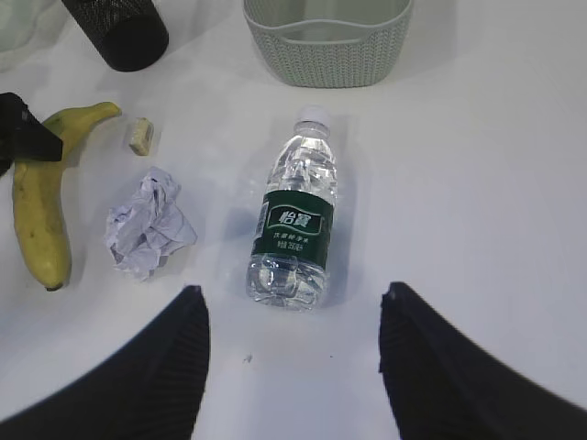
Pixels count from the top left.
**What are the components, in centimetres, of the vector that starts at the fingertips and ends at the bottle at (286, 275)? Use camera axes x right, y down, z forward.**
-0.5, 2.8, 20.9

